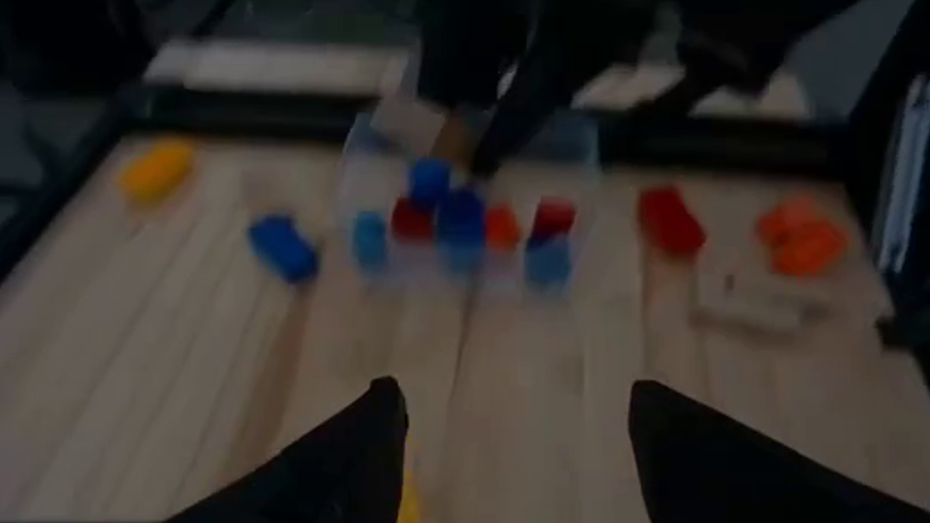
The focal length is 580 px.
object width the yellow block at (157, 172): 0.042 metres.
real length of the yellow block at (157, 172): 0.075 metres.
